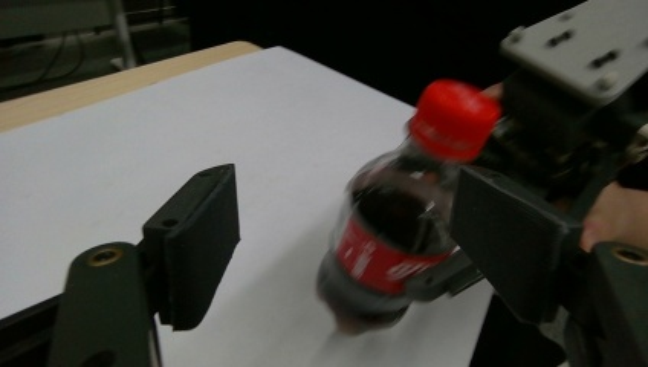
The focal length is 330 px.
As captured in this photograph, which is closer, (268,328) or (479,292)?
(268,328)

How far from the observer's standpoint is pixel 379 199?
0.15m

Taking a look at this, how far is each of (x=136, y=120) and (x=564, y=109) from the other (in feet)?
1.41

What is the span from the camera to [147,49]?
6.105 ft

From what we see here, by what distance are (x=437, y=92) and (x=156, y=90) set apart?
0.44 m

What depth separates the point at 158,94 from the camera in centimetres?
45.6

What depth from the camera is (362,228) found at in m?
0.15

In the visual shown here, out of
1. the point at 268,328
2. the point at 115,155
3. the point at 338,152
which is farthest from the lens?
the point at 338,152

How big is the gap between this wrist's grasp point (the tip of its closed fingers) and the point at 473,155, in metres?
0.06

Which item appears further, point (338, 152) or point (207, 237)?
point (338, 152)

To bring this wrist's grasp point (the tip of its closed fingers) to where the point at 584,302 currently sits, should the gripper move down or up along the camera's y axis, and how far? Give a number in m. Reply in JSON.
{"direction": "down", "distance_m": 0.022}

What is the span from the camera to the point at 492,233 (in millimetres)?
87

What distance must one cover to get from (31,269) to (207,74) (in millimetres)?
358

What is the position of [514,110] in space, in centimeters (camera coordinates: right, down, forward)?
(10.1, -3.9, 17.5)

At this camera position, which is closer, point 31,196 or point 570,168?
point 570,168

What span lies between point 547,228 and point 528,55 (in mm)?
110

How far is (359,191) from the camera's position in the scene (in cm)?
16.1

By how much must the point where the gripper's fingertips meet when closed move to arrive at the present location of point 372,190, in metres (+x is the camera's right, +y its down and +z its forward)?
(0.012, 0.001, 0.044)

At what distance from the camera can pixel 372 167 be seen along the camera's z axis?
0.548 feet

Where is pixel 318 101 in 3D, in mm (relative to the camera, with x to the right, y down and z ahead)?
(-9, -128, 517)

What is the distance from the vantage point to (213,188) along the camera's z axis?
0.09 m

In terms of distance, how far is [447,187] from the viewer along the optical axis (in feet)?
0.48

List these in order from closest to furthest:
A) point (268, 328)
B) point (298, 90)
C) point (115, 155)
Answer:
point (268, 328)
point (115, 155)
point (298, 90)

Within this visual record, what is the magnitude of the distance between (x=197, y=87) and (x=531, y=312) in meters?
0.50

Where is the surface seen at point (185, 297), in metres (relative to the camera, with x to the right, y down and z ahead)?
(-0.031, 0.026, 0.074)

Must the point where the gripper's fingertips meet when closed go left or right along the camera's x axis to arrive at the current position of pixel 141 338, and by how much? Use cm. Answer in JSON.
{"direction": "left", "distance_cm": 3.7}

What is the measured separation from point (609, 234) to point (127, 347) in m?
0.22
